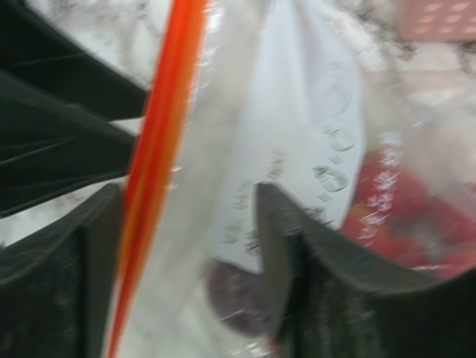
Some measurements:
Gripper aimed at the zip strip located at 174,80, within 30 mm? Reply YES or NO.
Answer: YES
